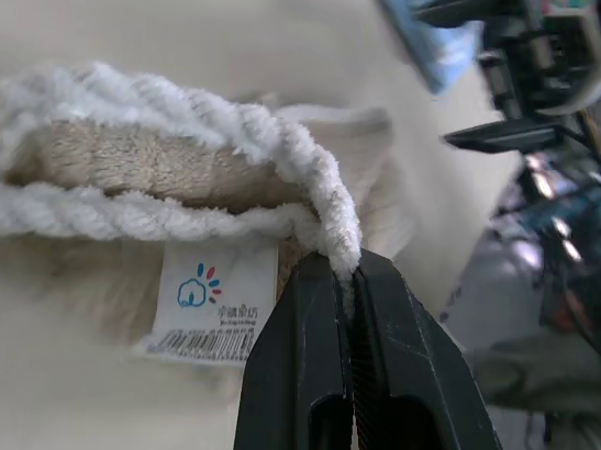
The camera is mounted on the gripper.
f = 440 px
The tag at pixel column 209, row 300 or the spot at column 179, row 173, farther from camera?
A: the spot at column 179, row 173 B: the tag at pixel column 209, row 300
B: the tag at pixel column 209, row 300

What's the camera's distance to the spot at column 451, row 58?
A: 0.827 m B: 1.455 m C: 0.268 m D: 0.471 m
D: 0.471 m

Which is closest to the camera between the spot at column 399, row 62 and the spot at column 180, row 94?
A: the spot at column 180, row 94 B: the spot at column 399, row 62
A: the spot at column 180, row 94

